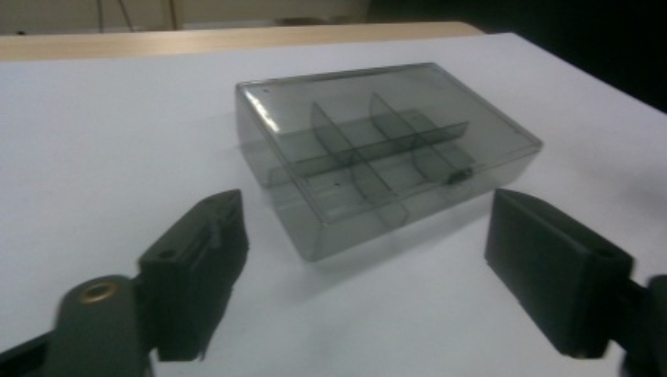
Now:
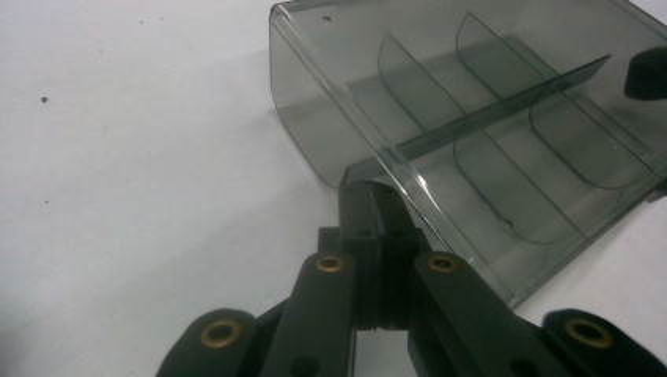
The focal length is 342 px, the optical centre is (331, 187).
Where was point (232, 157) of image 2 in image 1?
[360, 291]
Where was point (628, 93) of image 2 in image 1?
moved
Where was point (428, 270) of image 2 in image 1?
on the gripper
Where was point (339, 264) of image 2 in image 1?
on the gripper
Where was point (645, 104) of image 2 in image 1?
moved
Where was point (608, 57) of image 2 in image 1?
moved
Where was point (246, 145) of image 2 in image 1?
[368, 280]
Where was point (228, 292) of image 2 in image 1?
out of view
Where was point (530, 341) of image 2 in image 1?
on the gripper
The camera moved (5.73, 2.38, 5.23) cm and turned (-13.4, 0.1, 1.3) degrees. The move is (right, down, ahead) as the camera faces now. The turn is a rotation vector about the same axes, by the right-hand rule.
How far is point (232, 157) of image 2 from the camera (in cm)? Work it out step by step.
In image 1: (360, 291)
Lens distortion: small
Without the rotation = (360, 291) rotated by (13.4, -0.1, -1.3) degrees = (360, 207)
Parallax in x = 360 - 232 = 128 px
Pixels from centre = 360 - 331 = 29 px
Depth = (focal length · move right - pixels from centre · move ahead) / parallax = (342 · 5.73 - 29 · 5.23) / 128 = (1959.66 - 151.67) / 128 = 1807.99 / 128 = 14.1 cm
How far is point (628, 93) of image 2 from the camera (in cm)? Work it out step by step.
In image 1: it moved, so can't triangulate
Estimated depth ≈ 18.6 cm
